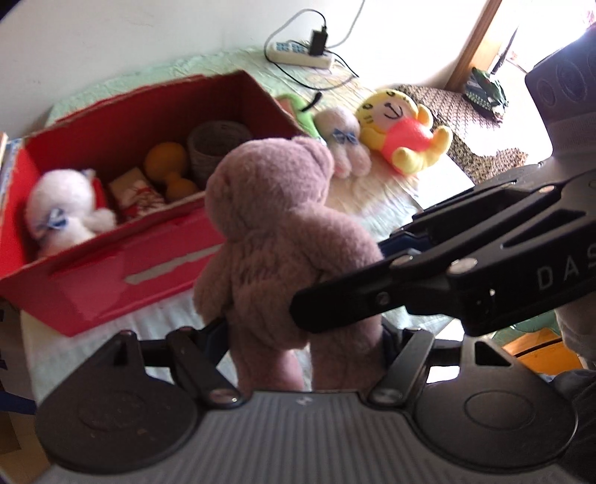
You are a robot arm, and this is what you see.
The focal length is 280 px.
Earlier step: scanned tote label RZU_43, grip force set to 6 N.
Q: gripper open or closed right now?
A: Partly open, around the plush
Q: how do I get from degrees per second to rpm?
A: Divide the degrees per second by 6 to get rpm.
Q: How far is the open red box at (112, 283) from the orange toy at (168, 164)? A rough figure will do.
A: 163 millimetres.
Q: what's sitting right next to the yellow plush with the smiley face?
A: A small pale plush with a blue bow
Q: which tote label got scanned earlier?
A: RZU_43
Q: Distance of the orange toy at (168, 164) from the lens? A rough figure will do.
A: 284 millimetres.
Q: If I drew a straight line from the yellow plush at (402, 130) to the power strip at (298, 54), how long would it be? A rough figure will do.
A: 378 millimetres.
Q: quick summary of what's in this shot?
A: A black gripper is at a fuzzy pinkish plush in front of a red box of toys, with more soft toys and a power strip on the cloth-covered surface behind.
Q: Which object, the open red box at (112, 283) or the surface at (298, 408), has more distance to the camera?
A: The open red box at (112, 283).
